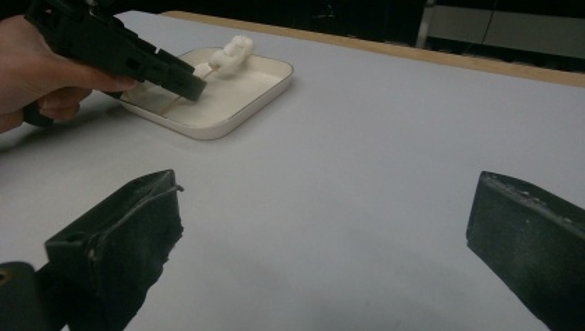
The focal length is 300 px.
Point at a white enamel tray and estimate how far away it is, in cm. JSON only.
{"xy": [240, 90], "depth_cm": 32.8}
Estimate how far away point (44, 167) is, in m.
0.24
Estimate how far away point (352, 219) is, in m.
0.19
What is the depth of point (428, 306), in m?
0.15
